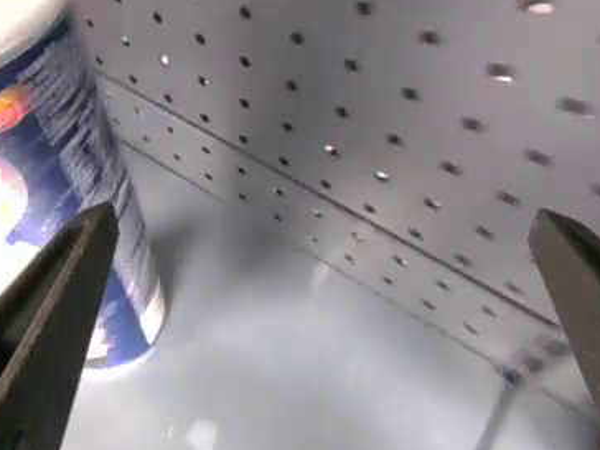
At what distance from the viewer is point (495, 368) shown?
1.010ft

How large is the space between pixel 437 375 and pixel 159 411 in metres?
0.154

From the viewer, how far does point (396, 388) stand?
299 millimetres

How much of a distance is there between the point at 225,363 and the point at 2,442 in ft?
0.762

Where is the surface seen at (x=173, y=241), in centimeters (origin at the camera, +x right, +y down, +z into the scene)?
(-7.9, 1.1, 33.9)

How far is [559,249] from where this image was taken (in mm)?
109

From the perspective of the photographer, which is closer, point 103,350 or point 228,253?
point 103,350

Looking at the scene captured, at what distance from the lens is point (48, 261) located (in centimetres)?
9.8

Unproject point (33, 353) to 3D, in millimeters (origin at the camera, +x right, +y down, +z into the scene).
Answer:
(-40, 19, 80)

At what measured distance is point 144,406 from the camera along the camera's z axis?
281 millimetres

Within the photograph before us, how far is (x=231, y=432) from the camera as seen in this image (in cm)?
27.8

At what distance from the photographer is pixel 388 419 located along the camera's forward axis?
289 millimetres

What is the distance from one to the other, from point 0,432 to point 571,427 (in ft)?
0.987

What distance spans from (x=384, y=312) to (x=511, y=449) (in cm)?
9.8

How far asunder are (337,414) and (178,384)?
87 mm

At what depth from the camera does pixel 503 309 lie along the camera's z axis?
0.277 metres

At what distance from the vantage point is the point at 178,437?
0.274 m

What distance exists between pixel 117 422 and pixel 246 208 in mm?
146

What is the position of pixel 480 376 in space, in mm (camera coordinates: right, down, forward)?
(102, 86, 305)
